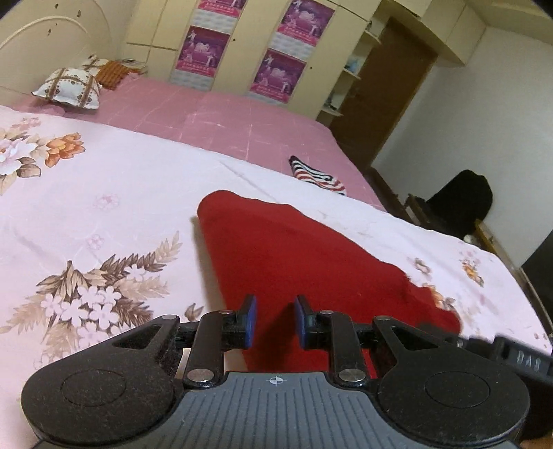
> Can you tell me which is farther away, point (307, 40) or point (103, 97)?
point (307, 40)
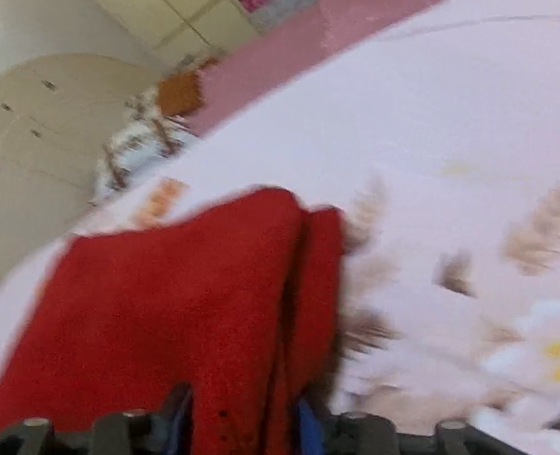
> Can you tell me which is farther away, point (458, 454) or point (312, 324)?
point (312, 324)
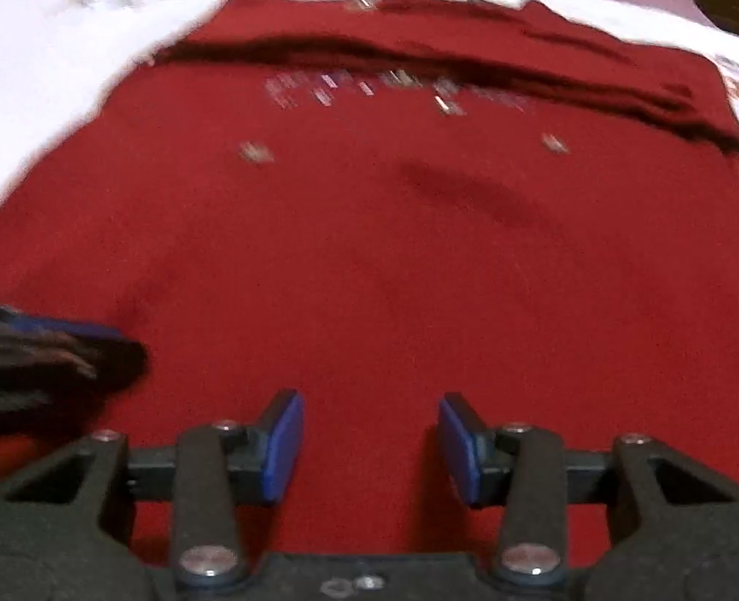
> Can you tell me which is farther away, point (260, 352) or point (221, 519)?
point (260, 352)
